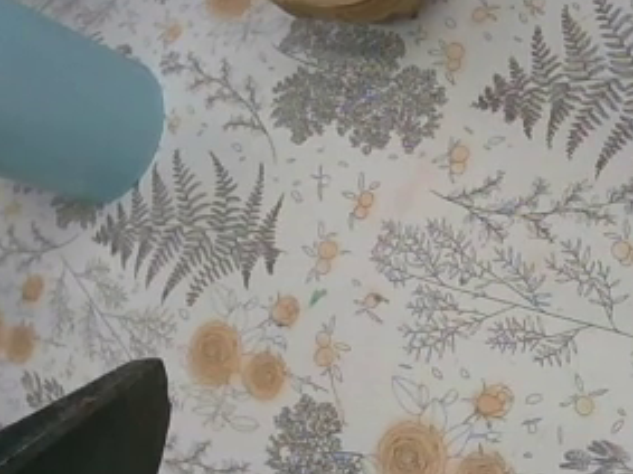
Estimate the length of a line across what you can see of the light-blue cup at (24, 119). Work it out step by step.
True span ≈ 9.7 cm
Edge pixels: (1, 176), (63, 27)
Span in pixels = √((63 − 1)² + (176 − 27)²) = 161 px
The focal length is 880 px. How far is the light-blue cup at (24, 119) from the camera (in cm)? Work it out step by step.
Depth = focal length × true span ÷ span in pixels = 880 × 9.7 ÷ 161 = 53.0 cm
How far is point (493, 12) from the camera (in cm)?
48.3
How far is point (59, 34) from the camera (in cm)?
52.9
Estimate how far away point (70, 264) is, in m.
0.60
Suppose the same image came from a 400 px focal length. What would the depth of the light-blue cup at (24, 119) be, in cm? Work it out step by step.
Depth = focal length × true span ÷ span in pixels = 400 × 9.7 ÷ 161 = 24.1 cm
